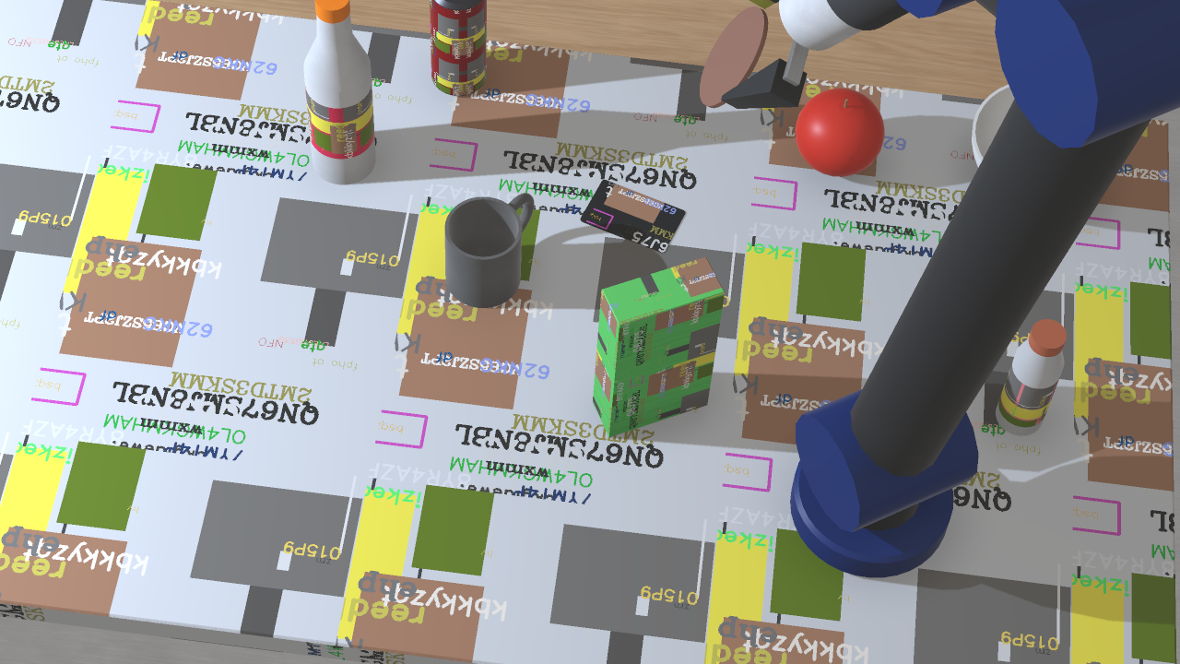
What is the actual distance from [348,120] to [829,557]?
0.58 metres

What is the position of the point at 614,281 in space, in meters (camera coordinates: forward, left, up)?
(2.216, -0.022, 0.046)

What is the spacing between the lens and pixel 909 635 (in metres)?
2.03

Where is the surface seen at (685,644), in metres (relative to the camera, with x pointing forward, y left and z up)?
(2.018, -0.080, -0.261)

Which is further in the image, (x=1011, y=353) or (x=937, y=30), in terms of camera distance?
(x=937, y=30)

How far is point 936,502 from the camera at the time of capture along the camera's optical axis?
2.06 metres

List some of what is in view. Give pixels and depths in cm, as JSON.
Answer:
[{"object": "coaster", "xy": [734, 55], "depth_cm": 198.4}, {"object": "bottle", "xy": [339, 98], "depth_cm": 215.6}]

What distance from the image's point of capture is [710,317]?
2021 mm

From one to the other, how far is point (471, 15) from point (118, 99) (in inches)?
14.09

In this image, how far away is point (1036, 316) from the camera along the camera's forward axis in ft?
7.26

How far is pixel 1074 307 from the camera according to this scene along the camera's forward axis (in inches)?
87.44

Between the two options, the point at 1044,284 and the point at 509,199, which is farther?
the point at 509,199

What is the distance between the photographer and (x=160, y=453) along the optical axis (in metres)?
2.10

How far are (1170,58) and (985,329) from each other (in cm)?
36.2

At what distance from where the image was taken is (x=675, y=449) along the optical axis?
6.959ft

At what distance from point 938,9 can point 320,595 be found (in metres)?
0.73

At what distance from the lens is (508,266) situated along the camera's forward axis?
2.15 m

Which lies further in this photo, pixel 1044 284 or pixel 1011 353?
pixel 1011 353
